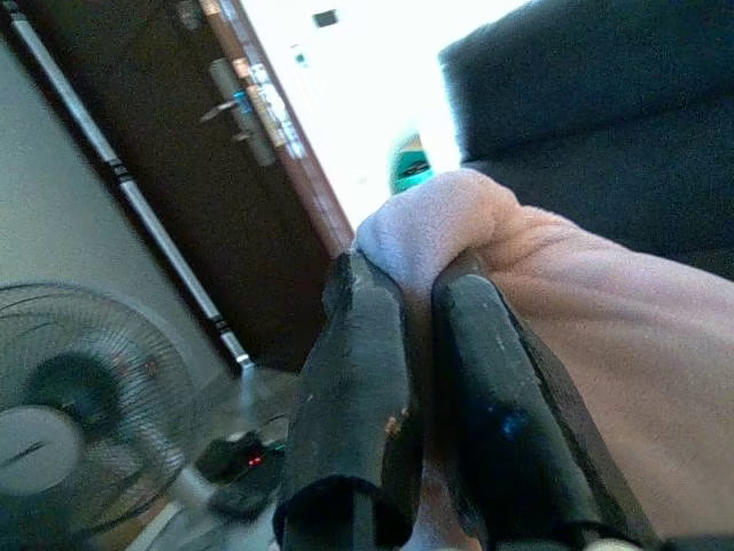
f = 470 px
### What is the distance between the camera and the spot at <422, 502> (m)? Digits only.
0.074

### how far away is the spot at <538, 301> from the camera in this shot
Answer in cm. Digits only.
10.2

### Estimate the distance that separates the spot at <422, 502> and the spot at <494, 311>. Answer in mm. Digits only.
33

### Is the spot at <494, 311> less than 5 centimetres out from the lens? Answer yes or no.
no

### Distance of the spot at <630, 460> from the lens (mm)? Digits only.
78

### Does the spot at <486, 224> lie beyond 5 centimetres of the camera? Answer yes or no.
yes

